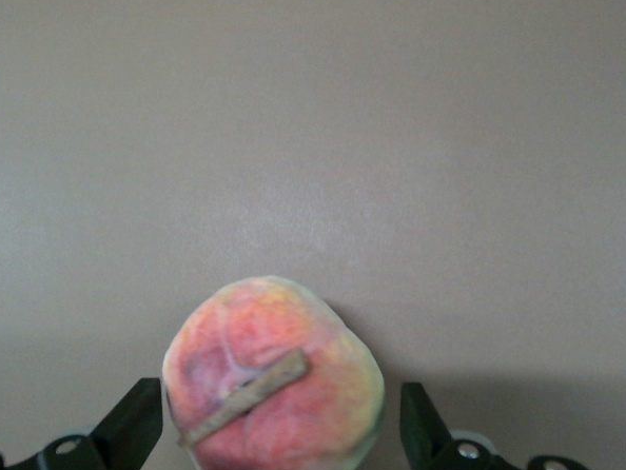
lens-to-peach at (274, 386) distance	5.0 in.
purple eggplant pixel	Can't see any purple eggplant.
